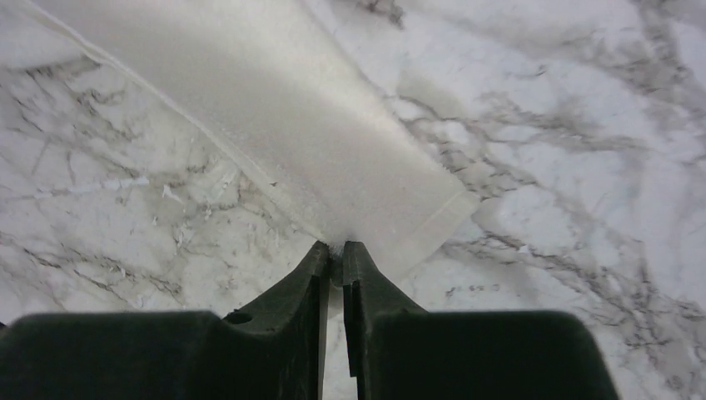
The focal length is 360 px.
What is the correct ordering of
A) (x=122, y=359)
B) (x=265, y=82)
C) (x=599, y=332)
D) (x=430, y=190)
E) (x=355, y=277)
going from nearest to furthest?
(x=122, y=359) → (x=355, y=277) → (x=265, y=82) → (x=430, y=190) → (x=599, y=332)

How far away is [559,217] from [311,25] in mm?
230

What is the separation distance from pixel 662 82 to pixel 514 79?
0.351ft

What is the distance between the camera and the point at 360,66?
0.26 m

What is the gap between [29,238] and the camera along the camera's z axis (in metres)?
0.28

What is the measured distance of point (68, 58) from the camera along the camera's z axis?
0.836 feet

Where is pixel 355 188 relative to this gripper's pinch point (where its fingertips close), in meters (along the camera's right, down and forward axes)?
(0.006, -0.028, 0.100)

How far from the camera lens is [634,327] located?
0.954ft

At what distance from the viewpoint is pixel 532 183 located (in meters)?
0.27

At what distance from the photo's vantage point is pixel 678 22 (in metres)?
0.25

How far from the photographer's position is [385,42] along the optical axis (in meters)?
0.25

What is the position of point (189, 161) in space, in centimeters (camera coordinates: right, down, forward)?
(-12.4, -3.1, 26.8)

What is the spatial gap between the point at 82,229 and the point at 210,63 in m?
0.17

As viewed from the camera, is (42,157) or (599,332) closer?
(42,157)

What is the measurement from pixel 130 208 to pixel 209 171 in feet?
0.23

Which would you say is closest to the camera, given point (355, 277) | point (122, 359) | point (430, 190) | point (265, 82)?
point (122, 359)

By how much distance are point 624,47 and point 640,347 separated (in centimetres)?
23.8

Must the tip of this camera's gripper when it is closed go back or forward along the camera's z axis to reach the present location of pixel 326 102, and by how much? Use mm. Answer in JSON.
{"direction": "forward", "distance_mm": 95}

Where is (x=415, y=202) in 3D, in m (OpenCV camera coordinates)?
(0.042, 0.000, 0.258)

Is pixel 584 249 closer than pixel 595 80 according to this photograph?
No

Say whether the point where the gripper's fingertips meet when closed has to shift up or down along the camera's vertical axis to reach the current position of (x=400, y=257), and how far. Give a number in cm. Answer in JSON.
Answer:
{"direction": "down", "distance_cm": 2.2}

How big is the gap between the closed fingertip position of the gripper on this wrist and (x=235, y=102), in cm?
13.9

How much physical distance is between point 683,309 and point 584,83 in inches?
7.91

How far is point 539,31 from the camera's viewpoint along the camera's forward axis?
25.2cm

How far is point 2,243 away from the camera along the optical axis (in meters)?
0.28

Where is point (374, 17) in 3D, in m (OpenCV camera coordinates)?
(0.013, -0.129, 0.250)
